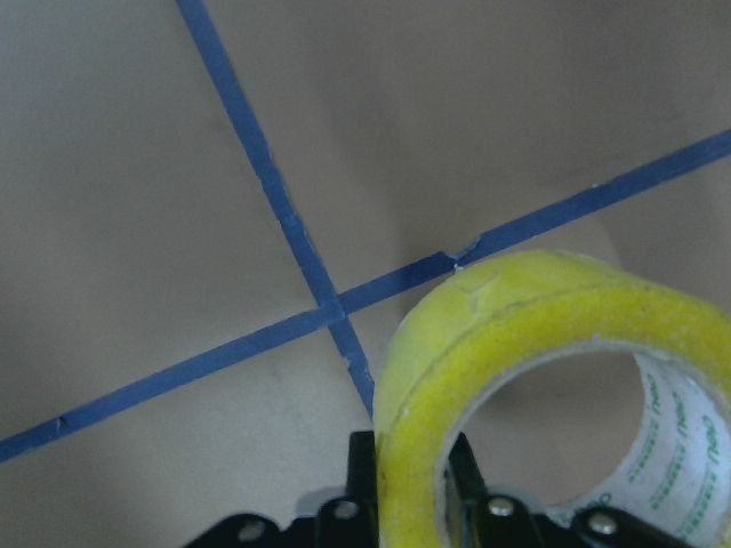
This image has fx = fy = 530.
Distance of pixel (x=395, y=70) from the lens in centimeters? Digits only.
21.3

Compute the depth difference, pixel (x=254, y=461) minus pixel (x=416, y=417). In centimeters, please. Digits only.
11.6

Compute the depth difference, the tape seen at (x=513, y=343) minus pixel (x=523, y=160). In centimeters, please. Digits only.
-9.1

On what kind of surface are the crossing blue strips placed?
The crossing blue strips are on a plain, greyish-brown surface.

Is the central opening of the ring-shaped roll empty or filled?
The central opening of the roll is empty.

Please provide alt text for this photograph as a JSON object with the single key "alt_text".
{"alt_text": "A yellow roll of tape beside dark gripper parts, above a greyish-brown surface marked with crossing blue strips."}

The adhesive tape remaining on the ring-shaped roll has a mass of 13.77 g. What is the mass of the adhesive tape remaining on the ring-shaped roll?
13.77 g

